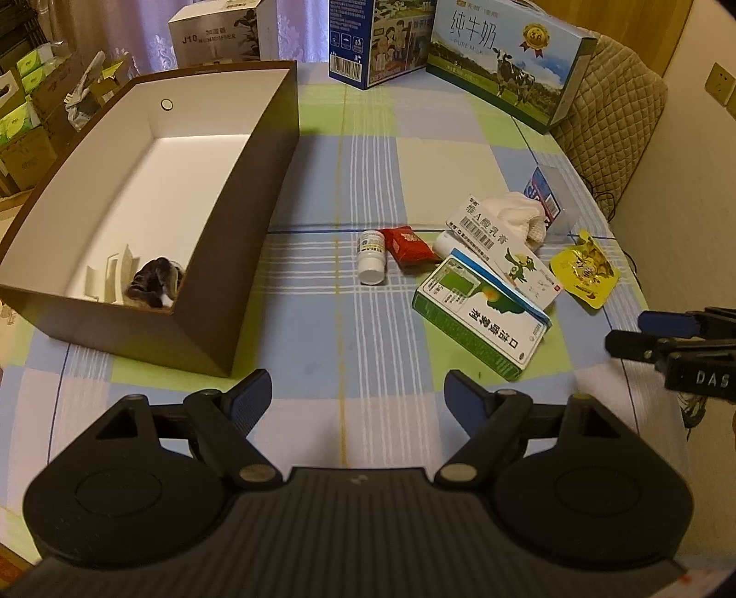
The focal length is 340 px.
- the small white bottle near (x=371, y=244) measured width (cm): 2.6
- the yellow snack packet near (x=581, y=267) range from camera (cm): 33.4
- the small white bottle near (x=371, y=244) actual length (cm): 5.2
